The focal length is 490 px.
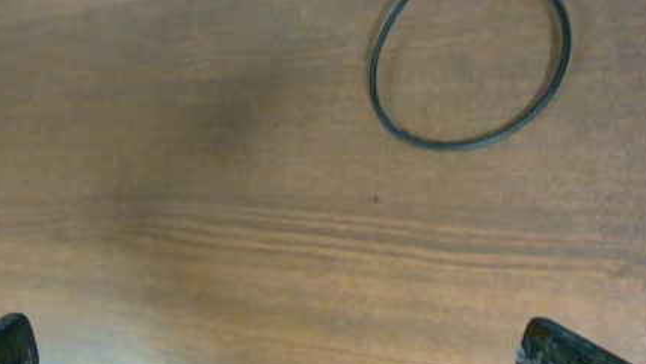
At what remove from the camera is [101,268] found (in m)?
0.46

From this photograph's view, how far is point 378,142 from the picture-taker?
0.41 m

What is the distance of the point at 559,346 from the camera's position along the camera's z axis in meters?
0.09

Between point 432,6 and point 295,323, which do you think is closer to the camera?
point 295,323

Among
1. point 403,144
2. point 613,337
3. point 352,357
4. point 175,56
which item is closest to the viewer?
point 613,337

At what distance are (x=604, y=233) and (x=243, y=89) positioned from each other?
1.017 ft

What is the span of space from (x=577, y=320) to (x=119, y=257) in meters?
0.38

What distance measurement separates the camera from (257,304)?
402 millimetres

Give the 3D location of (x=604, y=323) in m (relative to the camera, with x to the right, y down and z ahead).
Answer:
(0.179, 0.090, 0.330)

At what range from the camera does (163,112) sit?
48.1cm

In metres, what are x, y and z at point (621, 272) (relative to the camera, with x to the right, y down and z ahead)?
(0.191, 0.058, 0.334)

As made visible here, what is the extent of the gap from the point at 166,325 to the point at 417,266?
222mm

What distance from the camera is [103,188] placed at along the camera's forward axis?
48.1cm

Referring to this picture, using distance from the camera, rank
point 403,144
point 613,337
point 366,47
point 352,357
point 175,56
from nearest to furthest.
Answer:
point 613,337 < point 352,357 < point 403,144 < point 366,47 < point 175,56

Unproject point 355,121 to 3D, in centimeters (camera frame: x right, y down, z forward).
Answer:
(2.6, -5.1, 41.5)

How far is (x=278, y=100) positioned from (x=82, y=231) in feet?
0.79

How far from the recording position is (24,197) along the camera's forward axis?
0.51m

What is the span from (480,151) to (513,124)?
3.0cm

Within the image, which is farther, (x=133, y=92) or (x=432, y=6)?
(x=133, y=92)

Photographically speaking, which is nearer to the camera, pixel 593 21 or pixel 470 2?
pixel 593 21

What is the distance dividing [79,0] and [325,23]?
32.6cm

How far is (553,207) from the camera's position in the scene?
1.165ft

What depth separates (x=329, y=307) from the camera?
38.4 centimetres
